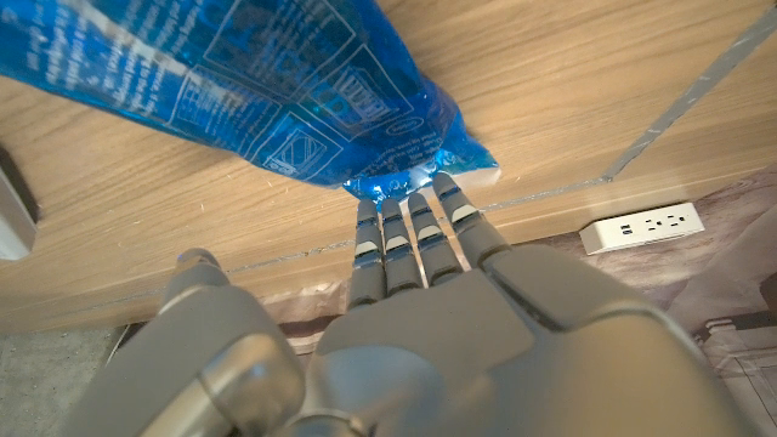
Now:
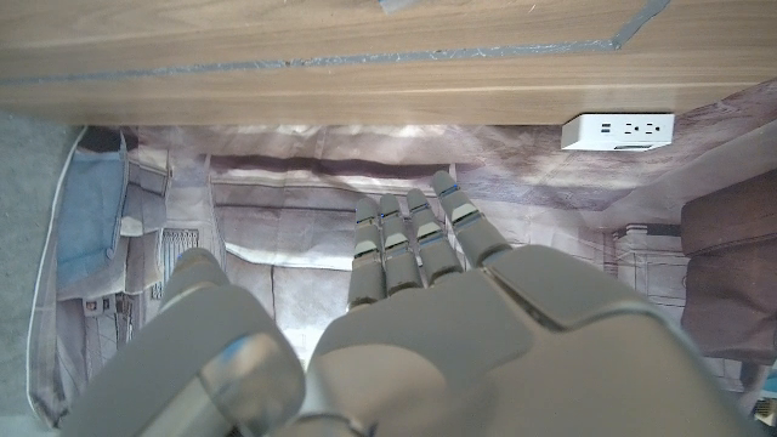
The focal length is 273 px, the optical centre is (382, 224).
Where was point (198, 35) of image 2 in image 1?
[228, 255]
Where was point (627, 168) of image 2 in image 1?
[668, 258]
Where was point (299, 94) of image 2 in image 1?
[318, 267]
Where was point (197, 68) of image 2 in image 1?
[227, 272]
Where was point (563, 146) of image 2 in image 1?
[589, 251]
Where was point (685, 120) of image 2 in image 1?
[703, 201]
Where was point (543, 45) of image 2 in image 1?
[537, 194]
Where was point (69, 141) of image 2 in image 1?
[112, 342]
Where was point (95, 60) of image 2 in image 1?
[141, 286]
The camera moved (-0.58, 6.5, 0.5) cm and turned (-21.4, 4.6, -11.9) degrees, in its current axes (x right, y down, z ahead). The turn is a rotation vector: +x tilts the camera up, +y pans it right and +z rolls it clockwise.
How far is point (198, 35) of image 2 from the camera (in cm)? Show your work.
Match in image 1: (228, 255)
Lens distortion: small, but non-square pixels can throw off triangulation
Depth by eye: about 31.2 cm
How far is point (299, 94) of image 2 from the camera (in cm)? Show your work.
Match in image 1: (318, 267)
Lens distortion: small, but non-square pixels can throw off triangulation
Depth by eye: about 46.2 cm
